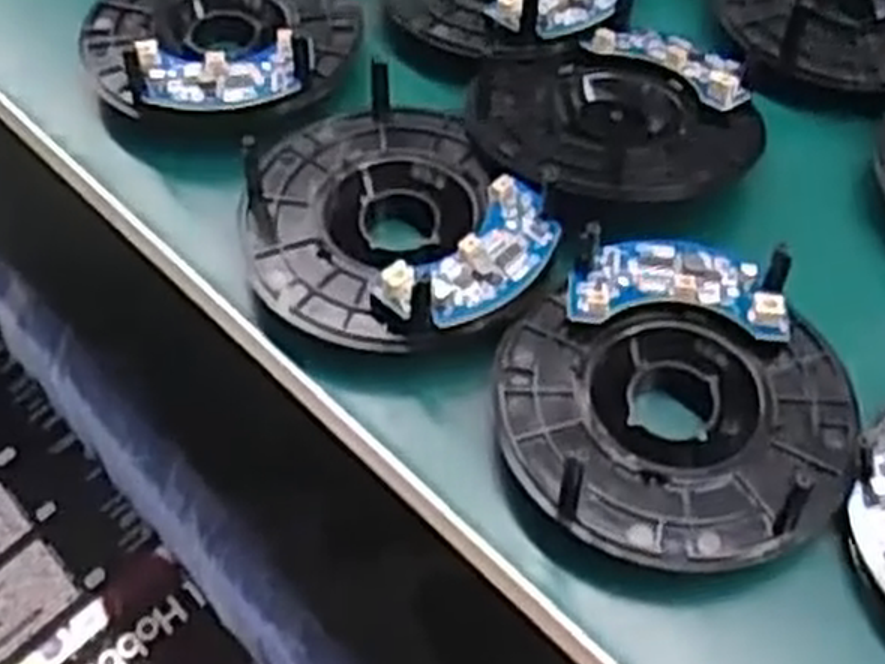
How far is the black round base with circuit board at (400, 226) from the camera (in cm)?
37.6
